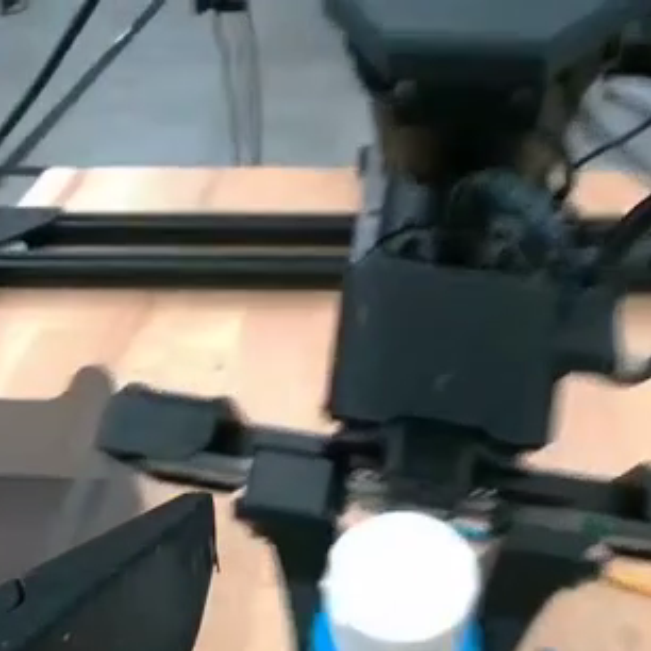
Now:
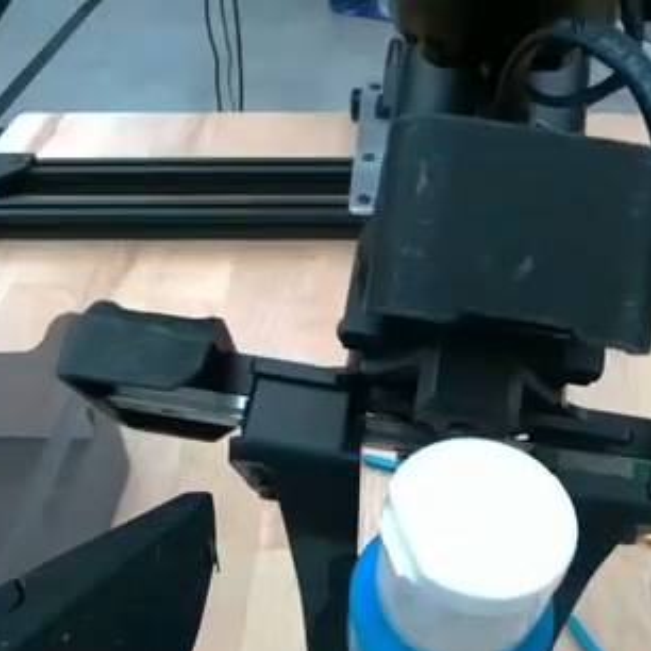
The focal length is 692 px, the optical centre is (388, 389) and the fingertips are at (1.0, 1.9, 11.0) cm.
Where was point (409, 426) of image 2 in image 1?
[389, 487]
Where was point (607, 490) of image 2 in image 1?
[543, 544]
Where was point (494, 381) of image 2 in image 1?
[447, 455]
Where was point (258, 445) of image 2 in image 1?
[258, 507]
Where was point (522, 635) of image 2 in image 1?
out of view
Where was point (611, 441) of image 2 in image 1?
[565, 502]
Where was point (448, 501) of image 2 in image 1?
[377, 566]
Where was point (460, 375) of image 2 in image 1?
[420, 448]
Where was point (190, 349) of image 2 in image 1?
[201, 425]
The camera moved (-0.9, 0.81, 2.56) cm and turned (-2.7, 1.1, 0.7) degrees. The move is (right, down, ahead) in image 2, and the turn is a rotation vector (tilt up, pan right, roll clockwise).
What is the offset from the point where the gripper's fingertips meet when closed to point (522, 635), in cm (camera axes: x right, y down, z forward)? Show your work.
In image 1: out of view, so can't triangulate
Depth by eye ≈ 9.1 cm
Right of the camera = (x - centre x) × depth / focal length = (522 - 388) × 9.1 / 692 = 1.8 cm
Down from the camera = (y - centre y) × depth / focal length = (635 - 389) × 9.1 / 692 = 3.2 cm
Offset = (right, down, depth) - fingertips = (1.8, 3.2, 9.1) - (1.0, 1.9, 11.0) = (0.8, 1.3, -1.9) cm
Would closing now pinch that exact spot? yes
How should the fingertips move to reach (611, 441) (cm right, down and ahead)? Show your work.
In image 1: (565, 502)
Lens distortion: small
With the camera's turn undone = (565, 502) rotated by (2.7, -1.1, -0.7) degrees = (551, 466)
Disparity in x = 551 - 611 = -60 px
Pixels from centre = 551 - 388 = 163 px
Depth = (focal length × move right - pixels from centre × move ahead) / disparity = (692 × (-0.9) - 163 × 2.56) / (-60) = (-622.8 - 417.28) / (-60) = -1040.08 / (-60) = 17.3 cm
Right of the camera = (x - centre x) × depth / focal length = (611 - 388) × 17.3 / 692 = 5.6 cm
Down from the camera = (y - centre y) × depth / focal length = (441 - 389) × 17.3 / 692 = 1.3 cm
Offset = (right, down, depth) - fingertips = (5.6, 1.3, 17.3) - (1.0, 1.9, 11.0) = (4.6, -0.6, 6.3) cm
Would closing now pinch that exact spot? no
